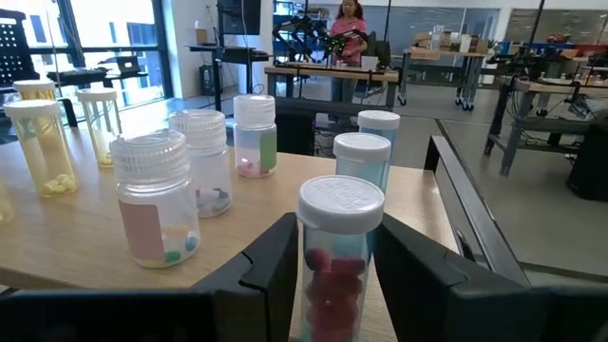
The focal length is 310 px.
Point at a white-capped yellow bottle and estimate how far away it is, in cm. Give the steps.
Location: (34, 114)
Edge pixels: (29, 99), (61, 194)
Size in the image = sqrt((61 - 29)^2 + (194 - 99)^2) = 100 px
True size ≈ 6.3 cm
Distance = focal length * true size / size in the image = 310 * 6.3 / 100 = 19.5 cm
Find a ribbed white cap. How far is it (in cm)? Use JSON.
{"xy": [199, 123], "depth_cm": 17.5}
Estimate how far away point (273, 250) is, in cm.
7.5
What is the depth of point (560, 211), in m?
2.244
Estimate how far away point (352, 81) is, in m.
3.006
